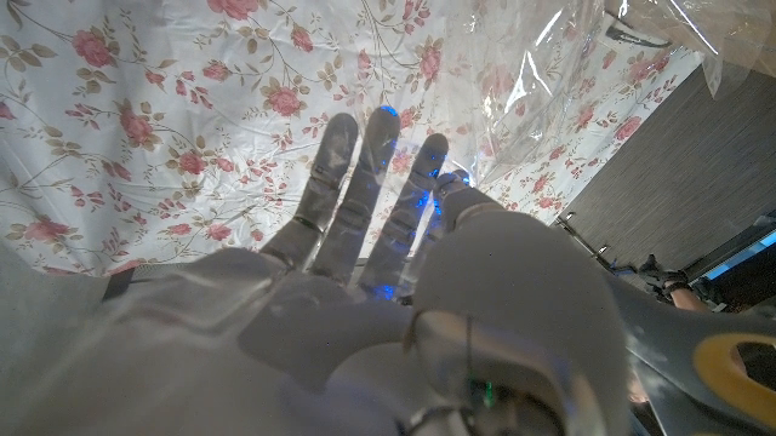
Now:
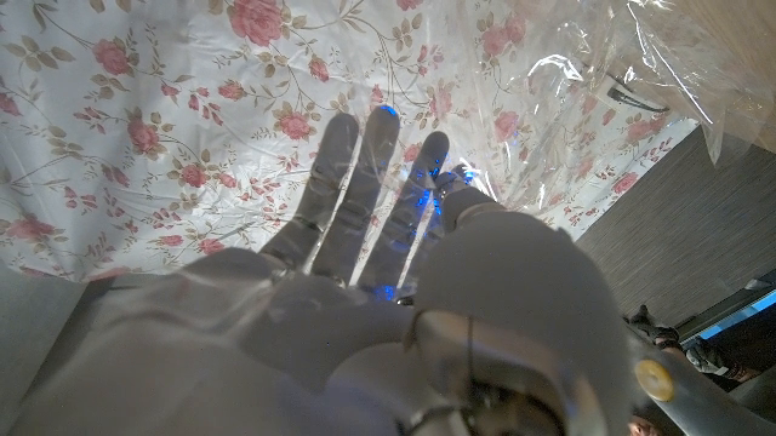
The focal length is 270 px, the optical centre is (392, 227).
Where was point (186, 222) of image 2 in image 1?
[191, 210]
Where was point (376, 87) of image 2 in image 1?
[362, 52]
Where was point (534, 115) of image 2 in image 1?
[529, 66]
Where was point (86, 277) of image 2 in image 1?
[107, 272]
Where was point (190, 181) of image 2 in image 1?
[189, 168]
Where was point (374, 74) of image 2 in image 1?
[358, 38]
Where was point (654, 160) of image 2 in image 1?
[657, 101]
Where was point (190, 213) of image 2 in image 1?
[194, 201]
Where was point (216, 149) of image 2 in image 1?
[209, 134]
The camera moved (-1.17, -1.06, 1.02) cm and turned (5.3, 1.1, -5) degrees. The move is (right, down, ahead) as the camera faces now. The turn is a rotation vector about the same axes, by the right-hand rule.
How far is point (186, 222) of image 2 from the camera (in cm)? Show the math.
Match in image 1: (191, 210)
Lens distortion: small
Without the rotation = (191, 210) rotated by (-5.3, -1.1, 5) degrees = (185, 217)
Shift in y = 217 - 222 = -5 px, too small to triangulate
Estimated depth: about 65.6 cm
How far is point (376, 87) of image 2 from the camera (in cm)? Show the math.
Match in image 1: (362, 52)
Lens distortion: small, but non-square pixels can throw off triangulation
Estimated depth: about 58.2 cm
